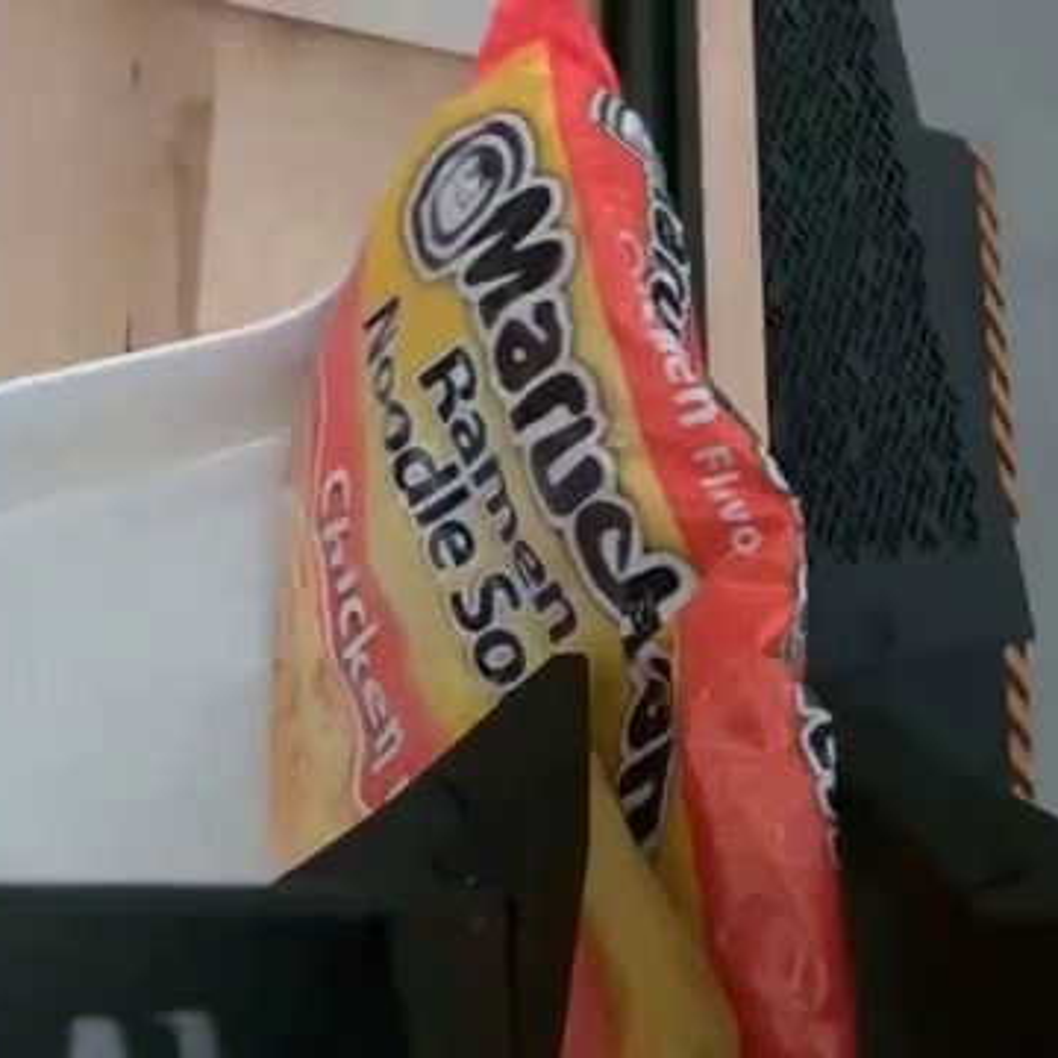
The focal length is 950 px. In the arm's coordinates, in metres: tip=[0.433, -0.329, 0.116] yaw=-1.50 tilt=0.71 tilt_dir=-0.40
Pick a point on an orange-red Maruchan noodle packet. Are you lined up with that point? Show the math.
Orange-red Maruchan noodle packet: at (574, 501)
Spot straight below the gripper: (456, 736)
Offset right in the image: about -0.015 m, ignoring height (the point only appears right of the landing spot because of the viewpoint)
Offset up in the image: about 0.019 m
Image right, in the arm's axes = (cos(yaw), sin(yaw)) = (cos(-1.50), sin(-1.50)) = (0.071, -0.997)
Image up, in the arm's axes = (-sin(yaw), cos(yaw)) = (0.997, 0.071)
Move = offset right * image right + offset up * image up = -0.015 * (0.071, -0.997) + 0.019 * (0.997, 0.071) = (0.018, 0.016) m
Target = tip + move = (0.433, -0.329) + (0.018, 0.016) = (0.451, -0.313) m
Length of the move = sqrt(0.018^2 + 0.016^2) = 0.024 m
Lined up (within 0.02 m)? 0.024 >= 0.02, so no
